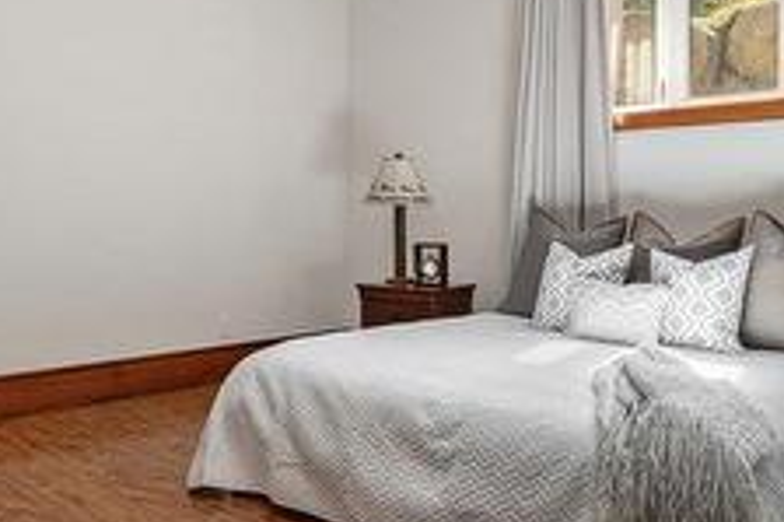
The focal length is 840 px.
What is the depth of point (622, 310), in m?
2.92
